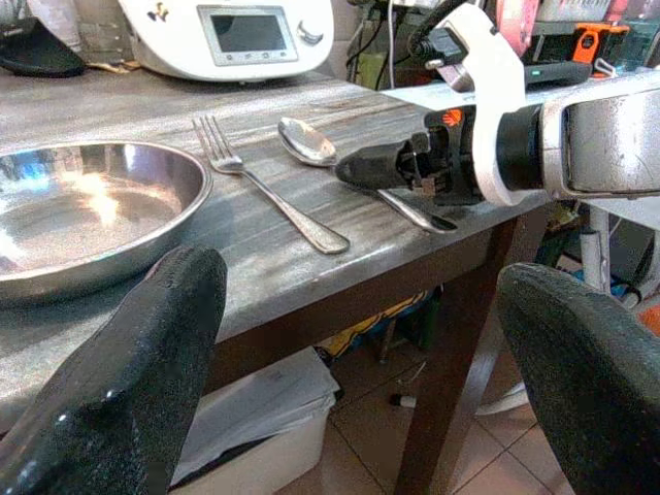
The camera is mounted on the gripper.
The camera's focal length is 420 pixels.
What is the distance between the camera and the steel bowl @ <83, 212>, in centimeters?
25.8 centimeters
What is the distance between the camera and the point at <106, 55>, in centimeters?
64.7 centimeters
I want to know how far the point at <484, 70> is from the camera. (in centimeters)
22.7 centimeters
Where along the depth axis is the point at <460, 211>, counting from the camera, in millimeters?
289 millimeters
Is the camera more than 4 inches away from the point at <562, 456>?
No
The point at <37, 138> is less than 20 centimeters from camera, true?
No
